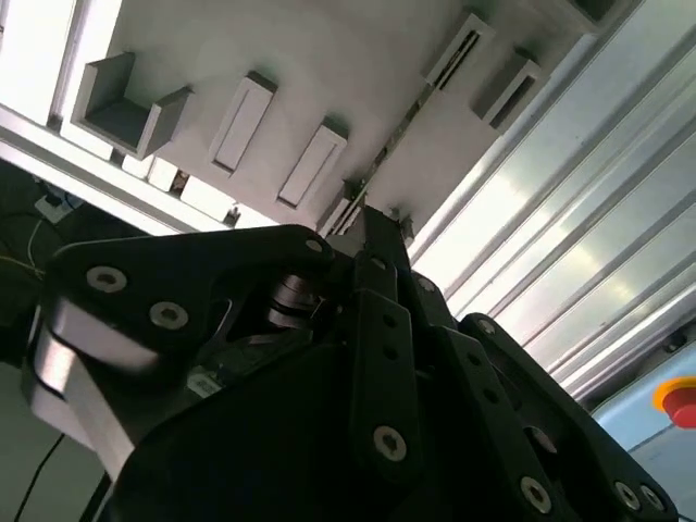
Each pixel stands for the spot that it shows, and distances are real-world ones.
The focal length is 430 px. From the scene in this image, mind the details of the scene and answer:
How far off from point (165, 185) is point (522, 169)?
8.93 inches

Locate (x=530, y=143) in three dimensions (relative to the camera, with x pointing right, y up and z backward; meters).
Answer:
(0.110, 0.069, -0.257)

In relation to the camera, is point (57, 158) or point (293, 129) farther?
point (57, 158)

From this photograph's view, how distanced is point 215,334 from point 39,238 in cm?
143.4

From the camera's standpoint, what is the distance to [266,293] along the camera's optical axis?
110 millimetres

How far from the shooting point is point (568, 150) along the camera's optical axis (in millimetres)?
258

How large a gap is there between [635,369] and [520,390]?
309 millimetres

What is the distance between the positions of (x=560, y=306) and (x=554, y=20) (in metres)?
0.196

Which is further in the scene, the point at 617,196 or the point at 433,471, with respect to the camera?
the point at 617,196

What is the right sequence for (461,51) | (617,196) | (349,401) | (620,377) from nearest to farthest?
(349,401)
(461,51)
(617,196)
(620,377)

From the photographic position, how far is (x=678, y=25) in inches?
8.72

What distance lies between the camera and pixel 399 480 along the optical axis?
0.061 m

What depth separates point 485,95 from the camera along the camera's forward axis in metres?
0.230

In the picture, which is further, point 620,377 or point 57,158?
point 620,377

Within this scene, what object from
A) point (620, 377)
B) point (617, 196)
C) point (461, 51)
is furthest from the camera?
point (620, 377)

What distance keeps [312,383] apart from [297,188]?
19.2 cm

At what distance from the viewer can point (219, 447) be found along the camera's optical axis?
6.1 centimetres

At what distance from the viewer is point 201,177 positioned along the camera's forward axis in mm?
267

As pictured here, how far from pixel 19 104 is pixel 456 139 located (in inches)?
10.30

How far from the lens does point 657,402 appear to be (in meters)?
0.319

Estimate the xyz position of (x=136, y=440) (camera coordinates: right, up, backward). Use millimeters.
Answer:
(-32, -28, -65)

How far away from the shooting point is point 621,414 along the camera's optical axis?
331 millimetres

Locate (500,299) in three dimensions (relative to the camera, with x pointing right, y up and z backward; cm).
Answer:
(11.5, -3.1, -32.0)
